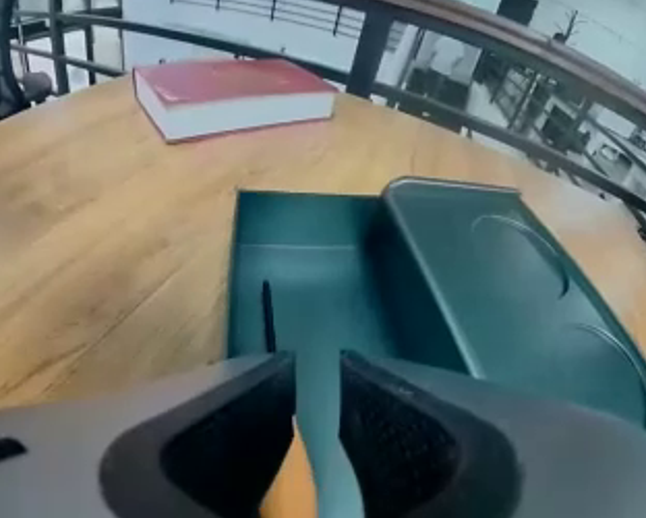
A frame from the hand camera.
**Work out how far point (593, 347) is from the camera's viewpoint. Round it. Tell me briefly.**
Point (593, 347) is at a depth of 16 centimetres.

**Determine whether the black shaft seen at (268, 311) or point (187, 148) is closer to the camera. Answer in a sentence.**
Between point (187, 148) and the black shaft seen at (268, 311), the nearer to the camera turns out to be the black shaft seen at (268, 311).

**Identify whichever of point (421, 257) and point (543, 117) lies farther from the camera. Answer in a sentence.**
Comparing point (543, 117) and point (421, 257), the more distant object is point (543, 117).

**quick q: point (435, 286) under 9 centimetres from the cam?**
No

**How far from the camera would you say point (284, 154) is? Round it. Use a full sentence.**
The distance between the camera and point (284, 154) comes out to 36 centimetres.

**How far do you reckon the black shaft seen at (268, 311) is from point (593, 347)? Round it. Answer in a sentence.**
In the real scene, the black shaft seen at (268, 311) and point (593, 347) are separated by 21 centimetres, point to point.

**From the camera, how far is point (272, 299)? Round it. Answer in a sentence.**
The estimated depth of point (272, 299) from the camera is 22 centimetres.

